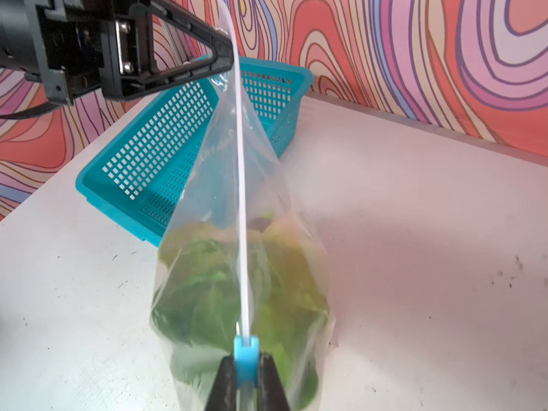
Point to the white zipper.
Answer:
(241, 177)

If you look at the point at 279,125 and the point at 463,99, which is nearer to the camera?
the point at 279,125

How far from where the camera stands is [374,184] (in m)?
0.456

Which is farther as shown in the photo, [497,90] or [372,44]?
[372,44]

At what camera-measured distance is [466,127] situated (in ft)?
1.624

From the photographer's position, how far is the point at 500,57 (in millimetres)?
412

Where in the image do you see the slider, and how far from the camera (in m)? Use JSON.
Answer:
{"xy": [248, 351], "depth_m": 0.088}

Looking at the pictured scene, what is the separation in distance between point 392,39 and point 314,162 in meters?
0.218

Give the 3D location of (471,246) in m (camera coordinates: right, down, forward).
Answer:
(0.245, 0.049, 0.380)

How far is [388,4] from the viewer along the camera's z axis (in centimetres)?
44.8

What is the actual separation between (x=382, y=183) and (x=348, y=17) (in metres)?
0.270

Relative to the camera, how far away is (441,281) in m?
0.362

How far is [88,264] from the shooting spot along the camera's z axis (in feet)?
1.508

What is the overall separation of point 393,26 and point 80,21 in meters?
0.460

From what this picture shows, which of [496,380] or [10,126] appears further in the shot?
[10,126]

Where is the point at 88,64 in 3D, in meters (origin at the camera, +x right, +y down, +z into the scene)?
(-0.117, -0.083, 0.168)

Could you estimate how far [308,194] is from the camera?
0.465m

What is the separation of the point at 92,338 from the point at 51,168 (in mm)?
486

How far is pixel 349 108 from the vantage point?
0.578 meters
